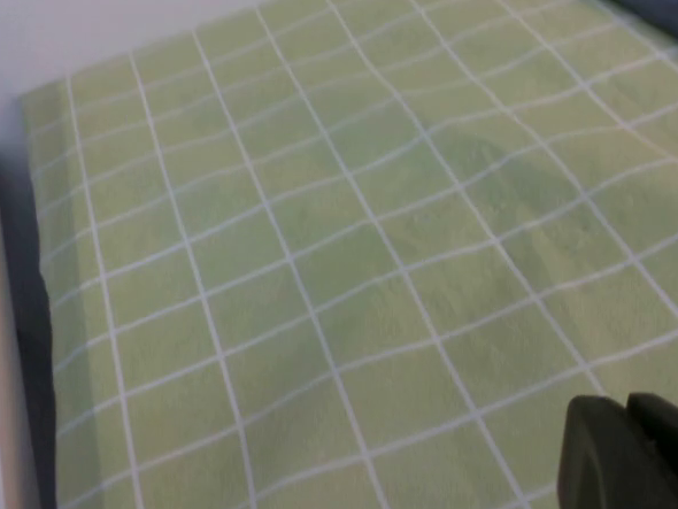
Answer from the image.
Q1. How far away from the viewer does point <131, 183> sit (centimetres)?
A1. ~37.5 cm.

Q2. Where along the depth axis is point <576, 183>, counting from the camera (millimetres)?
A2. ~305 mm.

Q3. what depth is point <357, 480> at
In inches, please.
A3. ~9.7 in.

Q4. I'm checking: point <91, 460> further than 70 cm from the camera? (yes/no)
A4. No.

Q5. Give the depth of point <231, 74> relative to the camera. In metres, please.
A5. ~0.419 m.

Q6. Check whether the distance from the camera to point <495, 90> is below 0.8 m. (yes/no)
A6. Yes.

